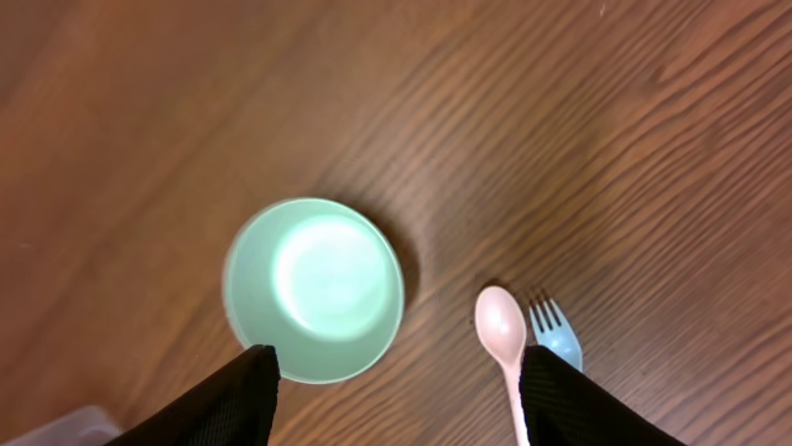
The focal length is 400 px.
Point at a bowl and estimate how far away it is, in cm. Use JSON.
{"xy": [312, 276], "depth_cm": 30.8}
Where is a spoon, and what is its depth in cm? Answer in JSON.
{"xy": [501, 330], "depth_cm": 27.4}
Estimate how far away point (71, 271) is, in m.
0.348
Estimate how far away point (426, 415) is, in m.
0.300
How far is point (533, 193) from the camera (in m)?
0.278
